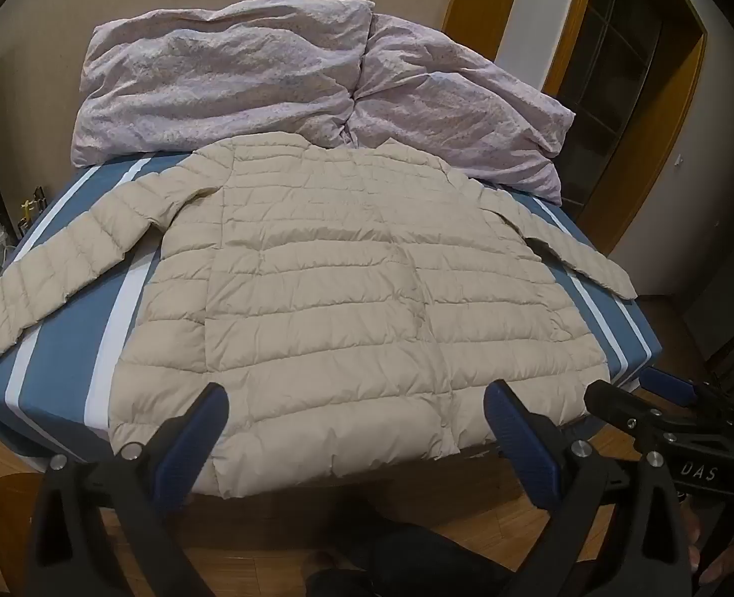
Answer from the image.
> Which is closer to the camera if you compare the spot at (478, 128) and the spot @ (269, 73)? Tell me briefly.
The spot @ (269, 73) is nearer the lens.
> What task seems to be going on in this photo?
A beige quilted jacket is laid out flat, probably to be folded.
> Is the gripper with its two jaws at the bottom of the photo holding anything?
No, its jaws are open with nothing gripped between them.
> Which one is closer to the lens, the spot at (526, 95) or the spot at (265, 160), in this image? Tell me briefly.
That's the spot at (265, 160).
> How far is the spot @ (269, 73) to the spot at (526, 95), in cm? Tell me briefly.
Around 58.7 cm.
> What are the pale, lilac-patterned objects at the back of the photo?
They look like two pillows in pale floral covers.
